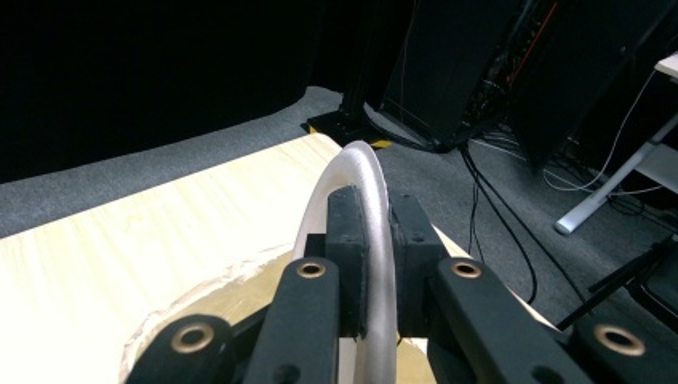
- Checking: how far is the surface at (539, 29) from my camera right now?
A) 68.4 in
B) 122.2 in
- A
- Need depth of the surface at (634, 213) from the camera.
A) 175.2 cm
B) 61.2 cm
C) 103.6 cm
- A
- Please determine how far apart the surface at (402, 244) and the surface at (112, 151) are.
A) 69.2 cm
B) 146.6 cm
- B
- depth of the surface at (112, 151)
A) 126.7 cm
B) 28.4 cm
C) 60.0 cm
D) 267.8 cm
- A
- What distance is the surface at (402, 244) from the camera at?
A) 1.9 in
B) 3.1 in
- B
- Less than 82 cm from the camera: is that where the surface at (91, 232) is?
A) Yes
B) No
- A
